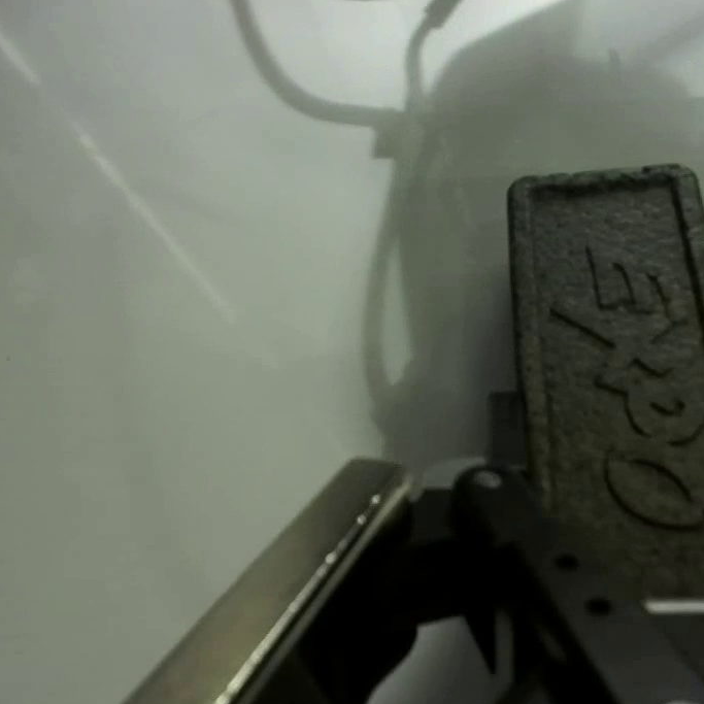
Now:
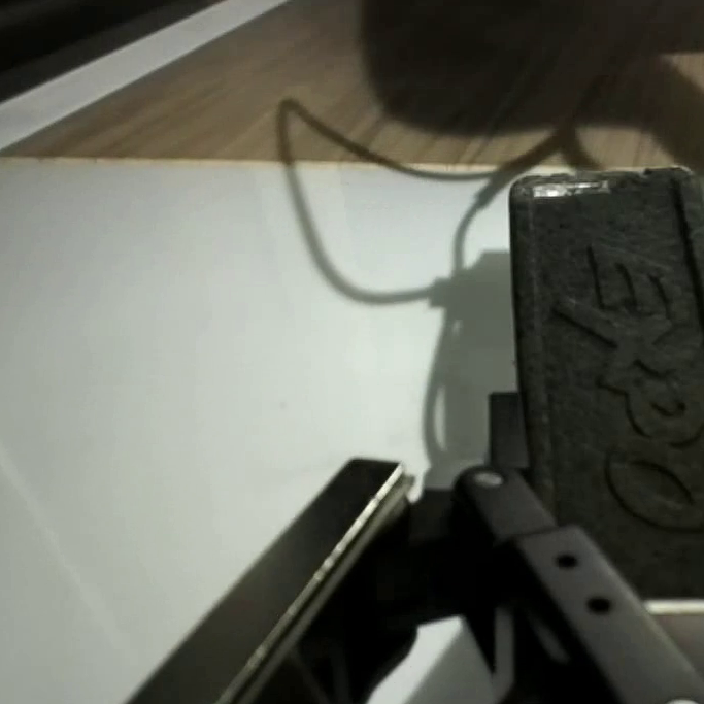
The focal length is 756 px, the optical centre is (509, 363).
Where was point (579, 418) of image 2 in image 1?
moved
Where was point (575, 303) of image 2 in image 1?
moved
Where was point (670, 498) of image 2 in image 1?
moved
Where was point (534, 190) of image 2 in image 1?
moved
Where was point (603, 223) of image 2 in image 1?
moved
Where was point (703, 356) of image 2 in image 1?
moved
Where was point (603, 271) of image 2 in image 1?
moved
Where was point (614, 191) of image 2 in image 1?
moved
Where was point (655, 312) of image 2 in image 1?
moved
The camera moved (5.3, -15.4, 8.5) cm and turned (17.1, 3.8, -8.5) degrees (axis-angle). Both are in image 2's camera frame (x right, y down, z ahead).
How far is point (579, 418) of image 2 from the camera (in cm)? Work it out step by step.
Same point in image 1: it moved, so can't triangulate
Depth by eye ≈ 15.5 cm
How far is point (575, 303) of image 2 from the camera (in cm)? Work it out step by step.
Same point in image 1: it moved, so can't triangulate
Depth by eye ≈ 16.9 cm
